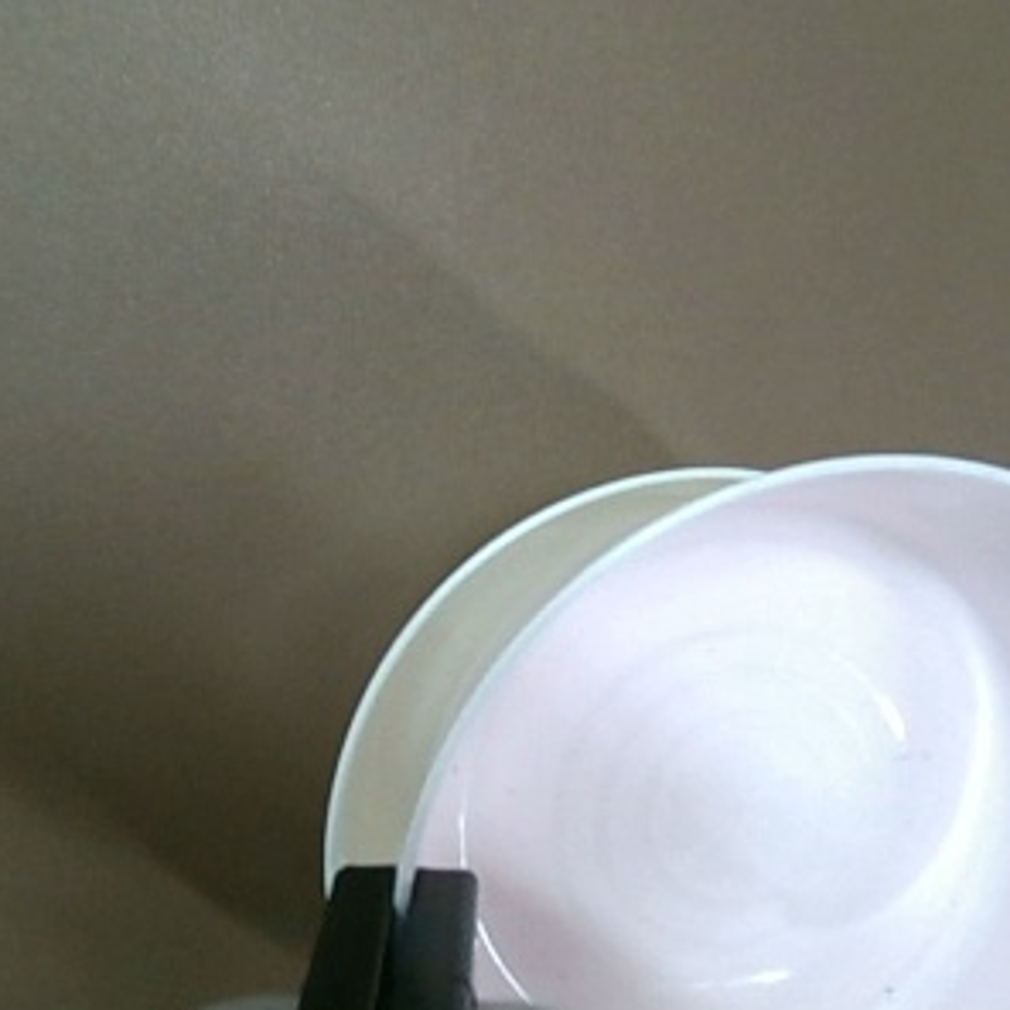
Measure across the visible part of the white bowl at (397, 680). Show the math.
Real span ≈ 8.5 cm
Edge pixels: (325, 826), (648, 475)
Span in pixels = sqrt((648 - 325)^2 + (826 - 475)^2) = 477 px
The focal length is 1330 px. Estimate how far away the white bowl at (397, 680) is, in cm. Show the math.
Distance = focal length * real span / span in pixels = 1330 * 8.5 / 477 = 23.7 cm
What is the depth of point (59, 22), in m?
0.22
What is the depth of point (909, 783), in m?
0.20
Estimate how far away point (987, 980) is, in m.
0.19
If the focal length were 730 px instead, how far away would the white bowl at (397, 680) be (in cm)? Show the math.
Distance = focal length * real span / span in pixels = 730 * 8.5 / 477 = 13.0 cm
